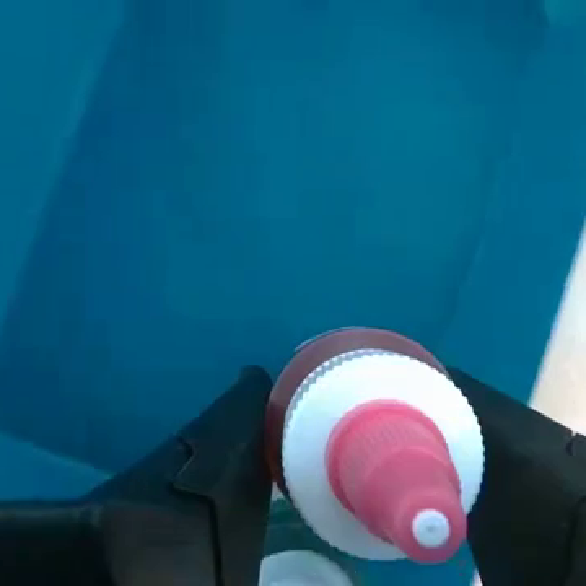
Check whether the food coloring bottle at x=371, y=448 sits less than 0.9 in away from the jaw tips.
no
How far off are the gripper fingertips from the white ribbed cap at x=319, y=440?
Roughly 3.7 cm.
